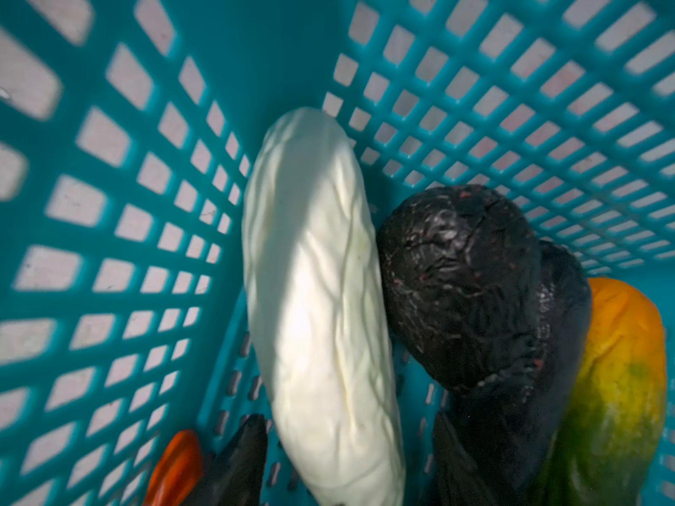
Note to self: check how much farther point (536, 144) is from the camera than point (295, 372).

2.1 cm

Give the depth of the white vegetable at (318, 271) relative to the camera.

7.8 cm

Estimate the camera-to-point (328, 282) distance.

7.8 cm

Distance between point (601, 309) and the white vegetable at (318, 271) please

13.7 cm

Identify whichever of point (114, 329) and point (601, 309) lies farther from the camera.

Point (601, 309)

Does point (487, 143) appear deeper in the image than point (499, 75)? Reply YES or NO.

YES

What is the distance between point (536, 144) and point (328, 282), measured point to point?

8.3 cm

